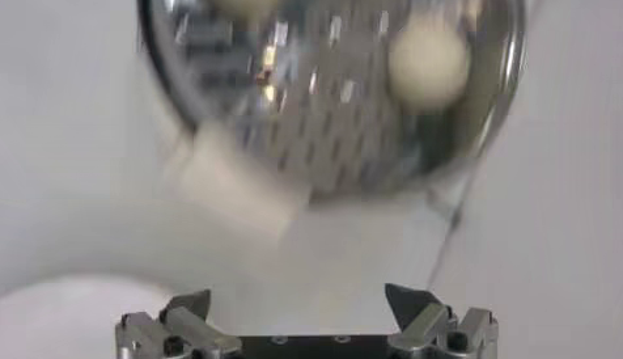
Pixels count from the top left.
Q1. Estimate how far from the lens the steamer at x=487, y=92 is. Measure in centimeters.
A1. Around 37.2 centimeters.

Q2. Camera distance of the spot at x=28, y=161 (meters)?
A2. Roughly 0.383 meters.

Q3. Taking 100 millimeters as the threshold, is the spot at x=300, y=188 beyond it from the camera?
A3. yes

